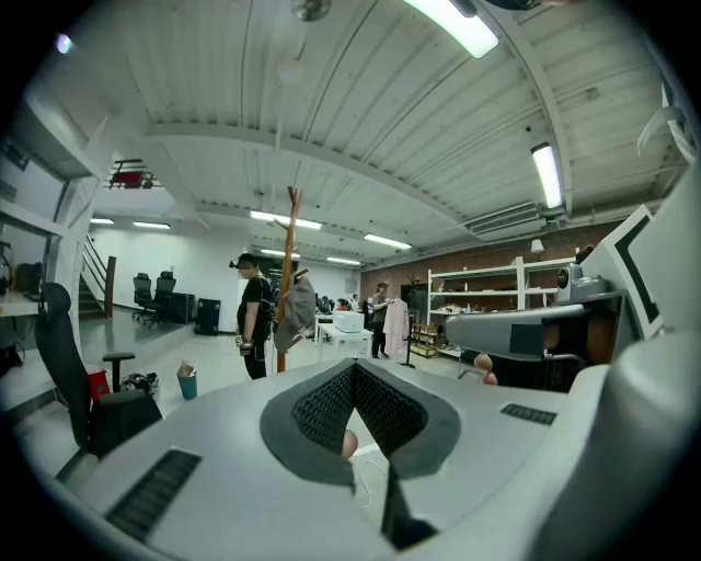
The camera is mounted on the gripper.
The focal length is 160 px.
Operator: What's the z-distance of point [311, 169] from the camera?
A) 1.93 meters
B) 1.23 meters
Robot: A
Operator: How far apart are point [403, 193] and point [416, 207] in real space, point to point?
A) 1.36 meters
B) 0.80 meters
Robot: B
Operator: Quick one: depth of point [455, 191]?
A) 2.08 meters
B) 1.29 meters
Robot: A
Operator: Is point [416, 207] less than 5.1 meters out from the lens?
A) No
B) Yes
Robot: B
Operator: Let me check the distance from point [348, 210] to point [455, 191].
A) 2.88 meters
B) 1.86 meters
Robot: B
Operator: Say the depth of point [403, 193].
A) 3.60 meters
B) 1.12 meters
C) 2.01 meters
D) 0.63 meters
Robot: C
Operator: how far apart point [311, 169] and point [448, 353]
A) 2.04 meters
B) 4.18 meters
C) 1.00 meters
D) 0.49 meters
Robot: B
